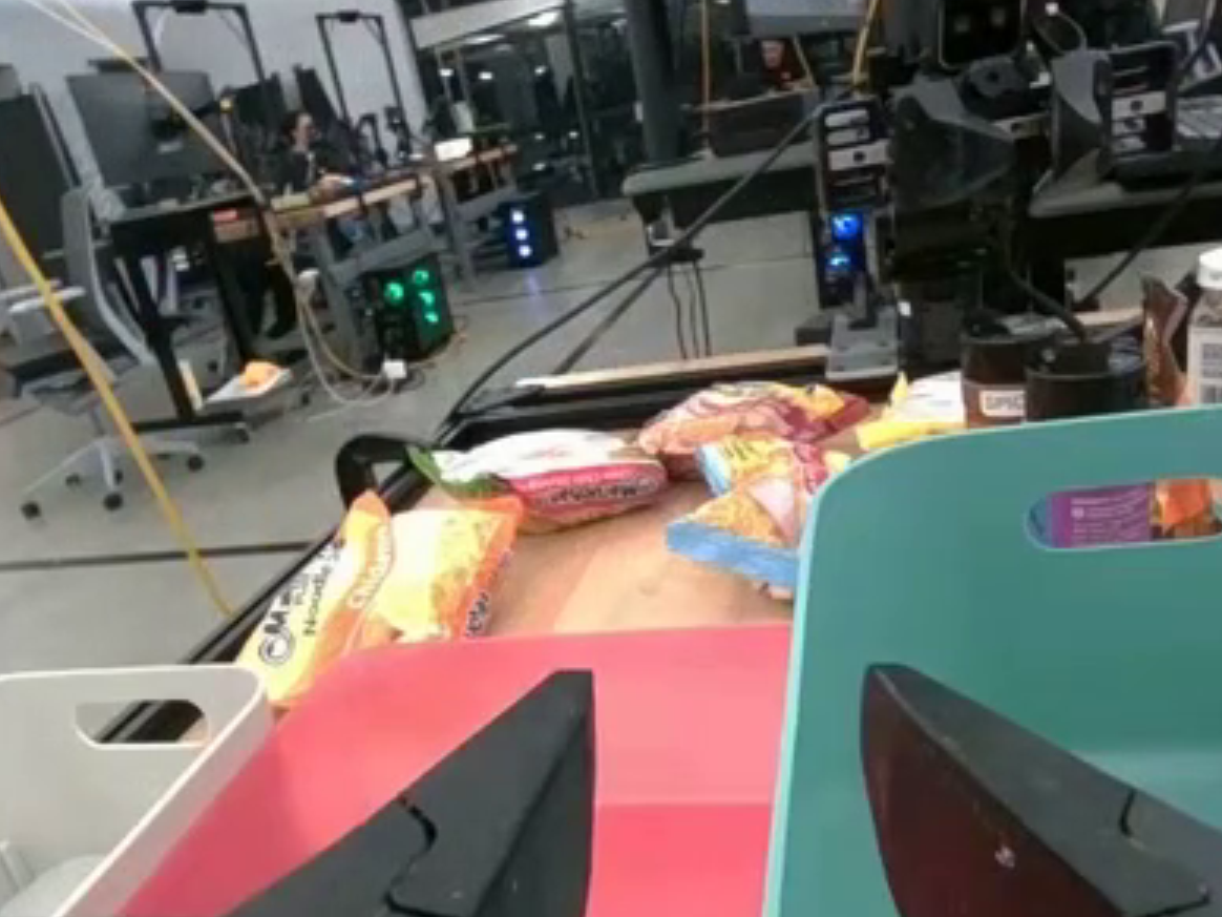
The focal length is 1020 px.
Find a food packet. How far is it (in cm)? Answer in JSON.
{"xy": [577, 477], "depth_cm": 60.3}
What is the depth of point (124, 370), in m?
4.019
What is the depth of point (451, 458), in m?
0.677
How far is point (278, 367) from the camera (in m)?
4.715
